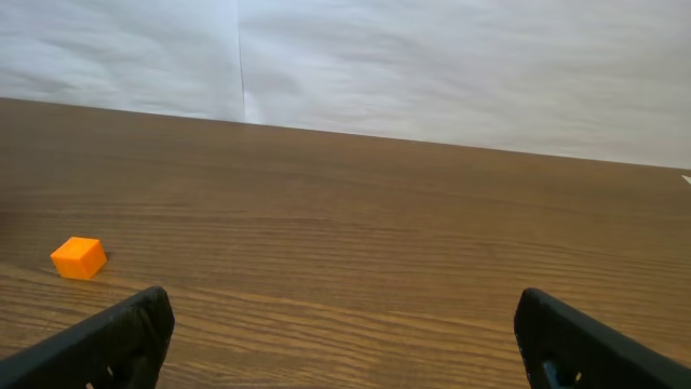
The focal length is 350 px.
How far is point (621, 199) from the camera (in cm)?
51.4
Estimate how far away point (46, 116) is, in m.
0.603
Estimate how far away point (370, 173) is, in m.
0.519
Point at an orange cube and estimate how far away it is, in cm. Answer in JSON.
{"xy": [80, 259], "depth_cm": 30.3}
